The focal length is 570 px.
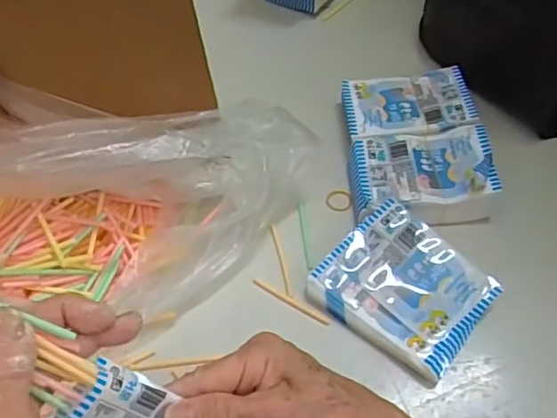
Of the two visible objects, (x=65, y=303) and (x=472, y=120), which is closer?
(x=65, y=303)

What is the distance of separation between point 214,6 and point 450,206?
1.128 feet

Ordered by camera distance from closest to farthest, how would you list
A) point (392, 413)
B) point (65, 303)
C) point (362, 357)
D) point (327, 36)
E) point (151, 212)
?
point (65, 303) < point (392, 413) < point (362, 357) < point (151, 212) < point (327, 36)

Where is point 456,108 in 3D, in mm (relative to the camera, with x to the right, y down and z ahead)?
(148, -84, 476)

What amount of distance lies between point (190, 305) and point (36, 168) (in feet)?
0.48

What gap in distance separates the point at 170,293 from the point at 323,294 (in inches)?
4.27

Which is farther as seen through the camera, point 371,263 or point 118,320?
point 371,263

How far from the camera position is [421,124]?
47.5 cm

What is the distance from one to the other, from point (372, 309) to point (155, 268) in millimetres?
158

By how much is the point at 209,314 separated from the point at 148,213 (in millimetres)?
96

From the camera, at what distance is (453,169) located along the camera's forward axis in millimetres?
446

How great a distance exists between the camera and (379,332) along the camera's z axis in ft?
1.28

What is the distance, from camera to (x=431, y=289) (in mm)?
401

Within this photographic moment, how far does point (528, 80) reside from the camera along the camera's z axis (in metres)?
0.46

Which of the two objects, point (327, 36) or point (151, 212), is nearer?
point (151, 212)

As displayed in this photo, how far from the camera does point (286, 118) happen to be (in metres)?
0.43

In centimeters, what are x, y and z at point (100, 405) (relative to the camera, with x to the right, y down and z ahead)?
(-8.5, 9.4, 27.1)

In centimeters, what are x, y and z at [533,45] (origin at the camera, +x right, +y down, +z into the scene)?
(20.2, -12.9, 45.1)

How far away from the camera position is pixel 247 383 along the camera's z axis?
1.004ft

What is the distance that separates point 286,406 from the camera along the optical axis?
0.959 ft

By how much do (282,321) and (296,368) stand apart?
0.352 ft

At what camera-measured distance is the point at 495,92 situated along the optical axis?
48.5 centimetres

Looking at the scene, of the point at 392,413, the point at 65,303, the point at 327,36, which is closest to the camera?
the point at 65,303
